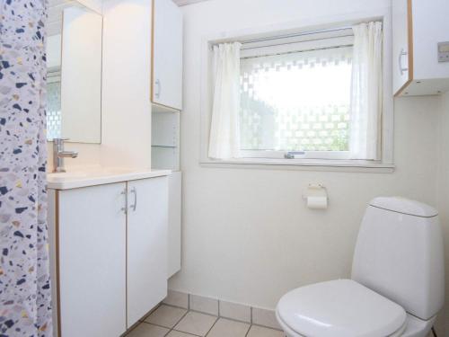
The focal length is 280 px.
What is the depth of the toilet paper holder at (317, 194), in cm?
171.6
